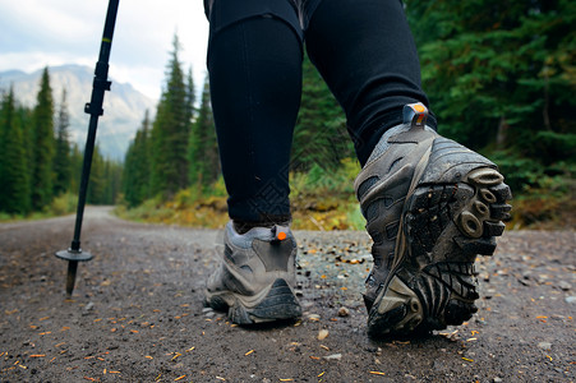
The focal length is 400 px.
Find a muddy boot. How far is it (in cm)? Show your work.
Location: (427, 226)
Edge pixels: (419, 331), (427, 111)
Size in pixels = √((427 − 419)² + (331 − 111)²) = 220 px
Actual size ≈ 23.0 cm
Depth = focal length × actual size ÷ size in pixels = 400 × 23.0 ÷ 220 = 41.8 cm
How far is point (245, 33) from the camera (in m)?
0.440
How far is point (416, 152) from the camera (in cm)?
42.4
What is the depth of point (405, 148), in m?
0.427
